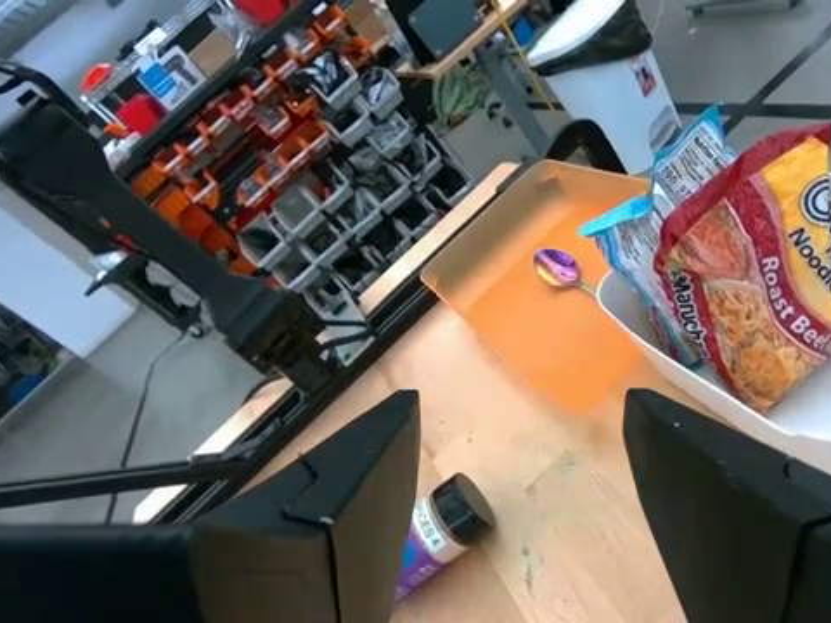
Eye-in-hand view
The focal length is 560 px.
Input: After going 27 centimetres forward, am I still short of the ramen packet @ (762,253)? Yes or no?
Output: No
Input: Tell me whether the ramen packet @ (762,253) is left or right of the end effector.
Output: Right
